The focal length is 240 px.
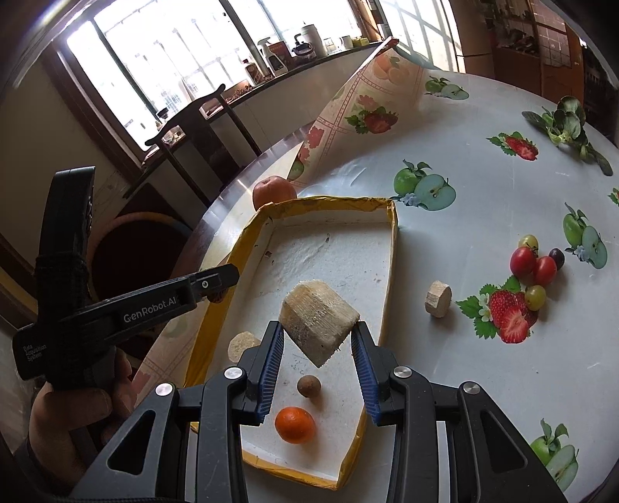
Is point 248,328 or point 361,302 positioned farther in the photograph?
point 248,328

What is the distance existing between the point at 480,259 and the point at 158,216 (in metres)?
1.294

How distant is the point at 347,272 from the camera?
0.267m

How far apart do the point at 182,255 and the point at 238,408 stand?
0.533 metres

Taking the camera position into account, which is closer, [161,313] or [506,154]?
[161,313]

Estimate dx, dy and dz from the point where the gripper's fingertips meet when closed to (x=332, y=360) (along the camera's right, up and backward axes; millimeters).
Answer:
(15, -53, -87)

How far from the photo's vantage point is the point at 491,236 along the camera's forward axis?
21.9 cm

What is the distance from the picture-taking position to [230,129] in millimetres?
989

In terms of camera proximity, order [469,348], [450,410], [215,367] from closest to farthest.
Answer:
1. [450,410]
2. [469,348]
3. [215,367]

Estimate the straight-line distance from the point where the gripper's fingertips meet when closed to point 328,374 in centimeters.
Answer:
10.4

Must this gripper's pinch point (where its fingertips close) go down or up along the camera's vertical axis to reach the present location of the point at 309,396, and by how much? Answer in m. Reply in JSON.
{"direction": "down", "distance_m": 0.079}

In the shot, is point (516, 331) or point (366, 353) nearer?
point (366, 353)

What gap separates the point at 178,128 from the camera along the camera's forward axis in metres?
0.881

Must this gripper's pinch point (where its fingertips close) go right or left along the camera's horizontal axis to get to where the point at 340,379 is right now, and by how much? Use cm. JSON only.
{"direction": "right", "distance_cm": 2.2}

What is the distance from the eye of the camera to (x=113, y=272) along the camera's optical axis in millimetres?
989

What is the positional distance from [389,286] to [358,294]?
53 mm

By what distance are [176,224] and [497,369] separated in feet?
4.383

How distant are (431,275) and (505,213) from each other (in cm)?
13.6

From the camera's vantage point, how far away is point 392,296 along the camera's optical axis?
234 mm

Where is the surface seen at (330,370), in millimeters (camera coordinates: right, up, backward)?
(14, -99, -211)

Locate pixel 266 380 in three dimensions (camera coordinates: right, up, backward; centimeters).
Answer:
(-1.9, -4.3, -8.2)

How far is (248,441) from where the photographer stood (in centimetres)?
19.0

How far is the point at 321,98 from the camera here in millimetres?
1149

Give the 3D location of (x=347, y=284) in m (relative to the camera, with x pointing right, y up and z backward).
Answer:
(0.034, -0.019, -0.260)

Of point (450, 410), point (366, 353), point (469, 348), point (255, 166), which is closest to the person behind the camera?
point (450, 410)

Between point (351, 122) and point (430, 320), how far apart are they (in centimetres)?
35.8

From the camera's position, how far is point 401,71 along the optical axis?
34.4cm
